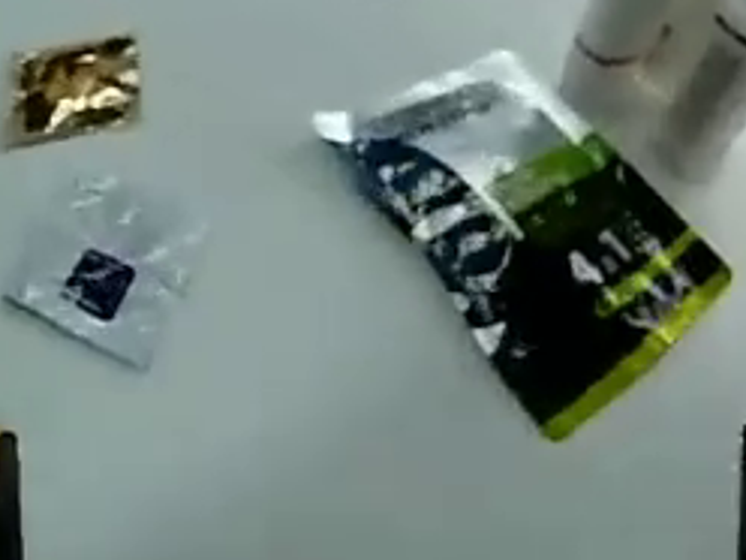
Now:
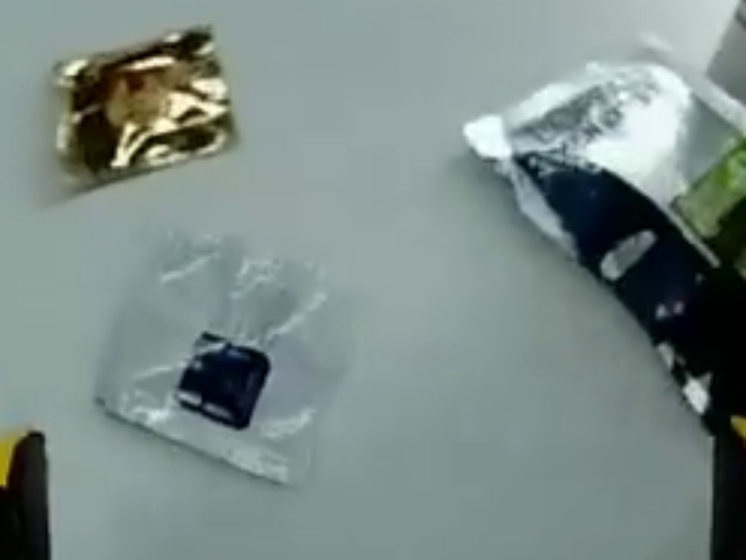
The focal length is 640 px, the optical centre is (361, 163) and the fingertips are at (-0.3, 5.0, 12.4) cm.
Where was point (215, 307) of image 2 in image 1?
[103, 231]
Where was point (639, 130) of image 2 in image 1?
[473, 130]
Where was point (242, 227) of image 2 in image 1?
[133, 178]
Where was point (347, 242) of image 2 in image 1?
[214, 199]
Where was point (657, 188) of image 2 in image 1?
[478, 174]
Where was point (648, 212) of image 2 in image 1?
[464, 192]
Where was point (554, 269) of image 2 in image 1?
[382, 235]
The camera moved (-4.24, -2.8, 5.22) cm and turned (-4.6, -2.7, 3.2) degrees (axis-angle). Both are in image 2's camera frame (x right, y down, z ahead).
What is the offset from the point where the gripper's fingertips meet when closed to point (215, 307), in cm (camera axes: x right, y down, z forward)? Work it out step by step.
Match in image 1: (103, 231)
Lens distortion: significant, but it mostly cancels in the depth
Without the rotation = (103, 231) rotated by (4.6, 2.7, -3.2) degrees = (142, 192)
Disparity in y = 192 − 307 = -115 px
Pixels from centre = 192 − 163 = 29 px
Depth = (focal length × move down − pixels from centre × move ahead) / disparity = (640 × (-2.8) − 29 × 5.22) / (-115) = (-1792 − 151.38) / (-115) = -1943.38 / (-115) = 16.9 cm
Right of the camera ≈ -4.0 cm
Down from the camera ≈ 3.9 cm
Offset = (right, down, depth) − fingertips = (-4.0, 3.9, 16.9) − (-0.3, 5.0, 12.4) = (-3.7, -1.1, 4.5) cm
Between the fingers? no
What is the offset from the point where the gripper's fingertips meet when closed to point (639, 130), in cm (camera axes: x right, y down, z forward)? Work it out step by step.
Match in image 1: (473, 130)
Lens distortion: too large to triangulate
Estimated depth ≈ 22.1 cm
Right of the camera ≈ 10.3 cm
Down from the camera ≈ -1.2 cm
Offset = (right, down, depth) − fingertips = (10.3, -1.2, 22.1) − (-0.3, 5.0, 12.4) = (10.6, -6.2, 9.7) cm
Between the fingers? no
